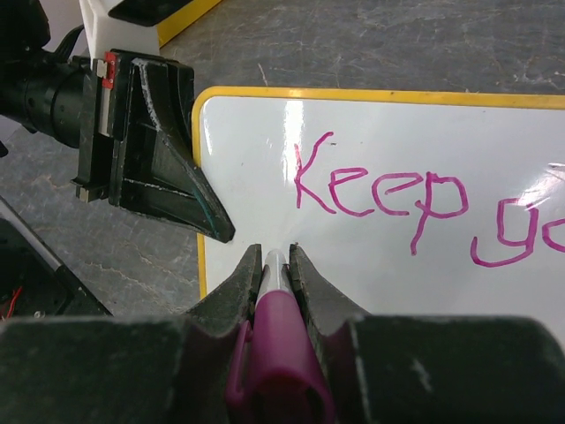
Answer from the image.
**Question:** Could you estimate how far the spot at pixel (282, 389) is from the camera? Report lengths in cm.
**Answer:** 6.3cm

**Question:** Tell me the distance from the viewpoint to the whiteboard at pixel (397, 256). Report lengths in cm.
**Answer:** 19.2cm

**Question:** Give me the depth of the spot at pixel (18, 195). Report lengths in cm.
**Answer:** 48.5cm

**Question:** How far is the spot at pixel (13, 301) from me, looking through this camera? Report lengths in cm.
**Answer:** 38.3cm

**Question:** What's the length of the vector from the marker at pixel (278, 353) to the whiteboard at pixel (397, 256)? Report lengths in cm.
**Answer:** 14.1cm

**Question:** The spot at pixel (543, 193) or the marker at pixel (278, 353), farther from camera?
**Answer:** The spot at pixel (543, 193)

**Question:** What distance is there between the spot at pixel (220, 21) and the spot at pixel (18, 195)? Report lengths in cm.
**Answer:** 37.9cm

